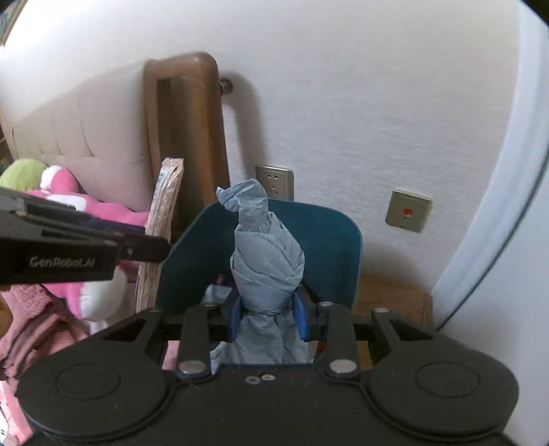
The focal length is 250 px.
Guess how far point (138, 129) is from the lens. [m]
0.445 meters

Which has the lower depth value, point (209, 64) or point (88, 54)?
Point (209, 64)

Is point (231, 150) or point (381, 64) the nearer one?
Point (381, 64)

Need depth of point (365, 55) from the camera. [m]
0.302 meters

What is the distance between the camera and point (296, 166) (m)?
0.489 meters

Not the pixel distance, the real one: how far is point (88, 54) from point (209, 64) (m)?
0.484 meters

